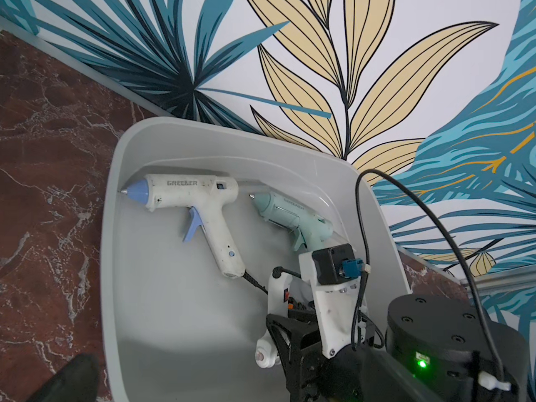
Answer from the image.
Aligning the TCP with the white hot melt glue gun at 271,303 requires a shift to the right.
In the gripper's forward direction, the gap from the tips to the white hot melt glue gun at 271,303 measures 7.8 inches.
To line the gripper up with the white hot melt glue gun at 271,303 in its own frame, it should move 2.1 inches to the right and 6.8 inches down.
